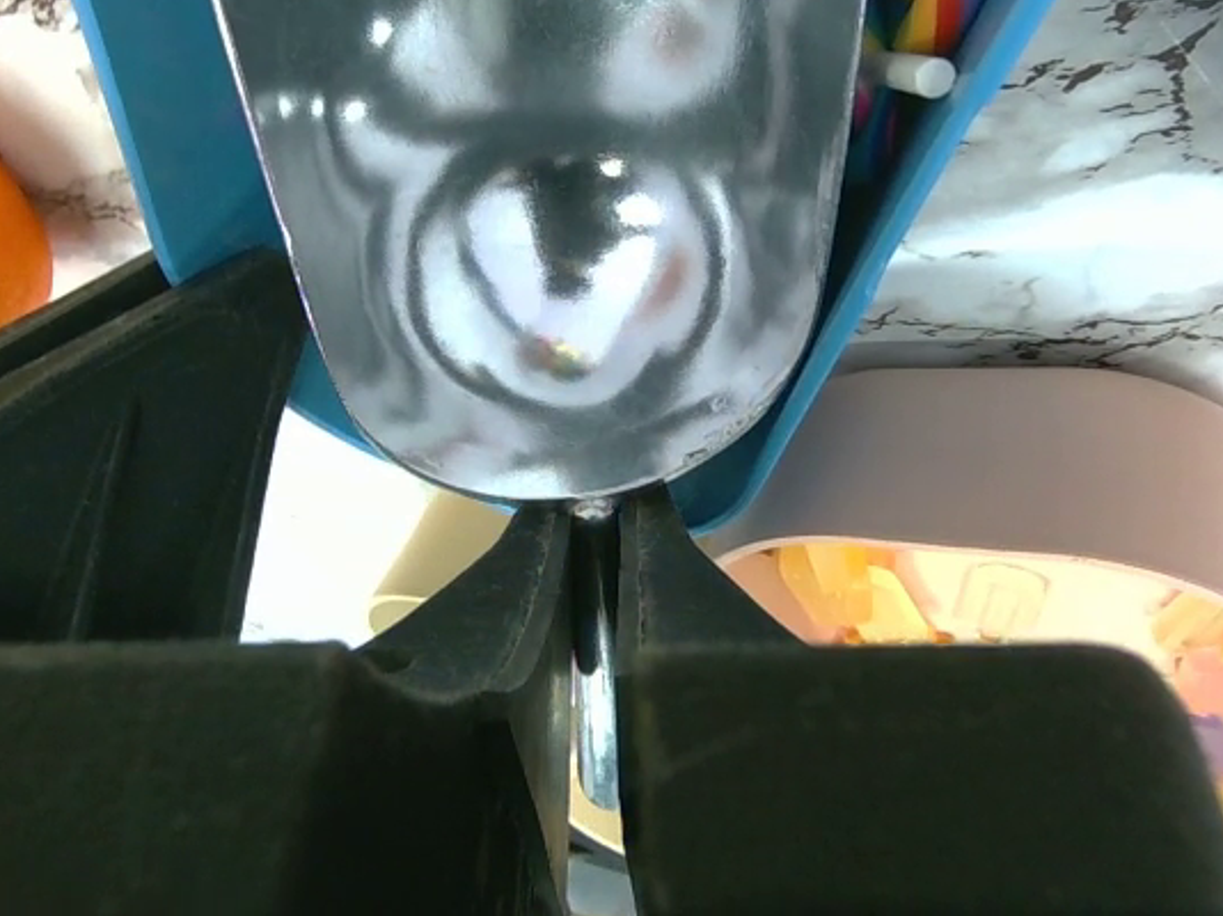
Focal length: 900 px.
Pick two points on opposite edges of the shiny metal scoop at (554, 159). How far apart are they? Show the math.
Real size ~ 5.8 cm
Endpoints: (262, 159), (841, 159)
Apparent size = 841 - 262 = 579 px
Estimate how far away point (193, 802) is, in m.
0.031
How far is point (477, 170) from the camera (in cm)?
8.7
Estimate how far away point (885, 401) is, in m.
0.153
